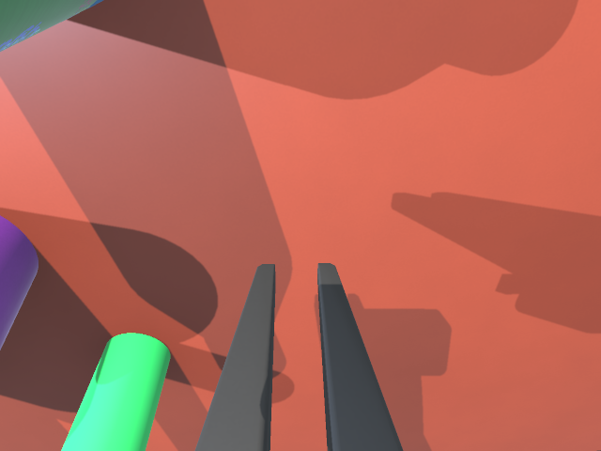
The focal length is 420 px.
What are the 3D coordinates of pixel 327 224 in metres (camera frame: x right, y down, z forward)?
(0.010, -0.001, 0.160)

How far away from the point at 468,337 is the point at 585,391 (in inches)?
3.65

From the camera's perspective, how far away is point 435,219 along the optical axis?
0.525 ft

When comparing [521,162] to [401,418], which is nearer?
[521,162]

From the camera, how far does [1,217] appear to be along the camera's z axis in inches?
6.11

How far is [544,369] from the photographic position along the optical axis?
0.726 ft

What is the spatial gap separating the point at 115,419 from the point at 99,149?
0.105 m

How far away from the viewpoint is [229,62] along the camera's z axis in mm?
124

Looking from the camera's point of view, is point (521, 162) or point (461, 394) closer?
point (521, 162)

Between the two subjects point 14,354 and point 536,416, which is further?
point 536,416

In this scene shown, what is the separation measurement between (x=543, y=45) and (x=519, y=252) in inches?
3.24

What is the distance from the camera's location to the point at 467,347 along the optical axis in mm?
208

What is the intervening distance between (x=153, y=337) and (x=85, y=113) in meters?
0.111

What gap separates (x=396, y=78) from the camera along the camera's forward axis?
127 millimetres

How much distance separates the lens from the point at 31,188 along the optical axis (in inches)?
5.85

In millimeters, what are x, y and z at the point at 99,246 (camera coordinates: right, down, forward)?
(-80, 8, 165)

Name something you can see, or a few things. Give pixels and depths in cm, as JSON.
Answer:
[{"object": "cylinder", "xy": [121, 396], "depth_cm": 17.2}]

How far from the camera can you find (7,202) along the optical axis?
152 millimetres
